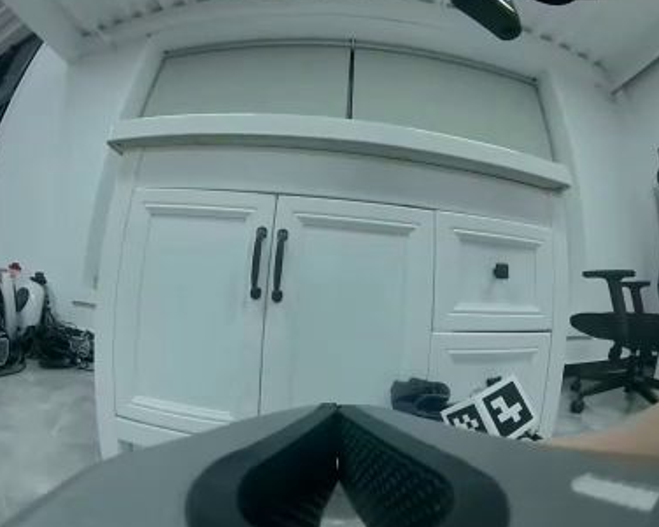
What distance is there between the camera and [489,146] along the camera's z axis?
448mm

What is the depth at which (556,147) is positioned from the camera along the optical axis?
5.325ft

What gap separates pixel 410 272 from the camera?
0.440 metres

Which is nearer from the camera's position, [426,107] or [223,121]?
[223,121]

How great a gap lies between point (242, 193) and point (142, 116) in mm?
2146

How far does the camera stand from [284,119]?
16.94 inches

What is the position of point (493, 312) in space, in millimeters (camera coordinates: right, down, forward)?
(304, 89, 438)

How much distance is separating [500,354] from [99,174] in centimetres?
236.4

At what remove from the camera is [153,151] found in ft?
1.440

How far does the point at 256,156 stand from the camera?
45.1 cm

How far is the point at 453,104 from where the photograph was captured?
1723 millimetres

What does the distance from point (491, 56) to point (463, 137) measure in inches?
36.22

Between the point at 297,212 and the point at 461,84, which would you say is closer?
the point at 297,212

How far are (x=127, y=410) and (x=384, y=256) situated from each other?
55.1 cm

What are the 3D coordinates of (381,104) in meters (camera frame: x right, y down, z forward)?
(0.367, -1.141, 1.717)

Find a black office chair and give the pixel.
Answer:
(624, 333)

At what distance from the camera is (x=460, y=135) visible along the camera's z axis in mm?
1683

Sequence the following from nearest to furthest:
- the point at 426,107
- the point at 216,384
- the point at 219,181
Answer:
1. the point at 216,384
2. the point at 219,181
3. the point at 426,107
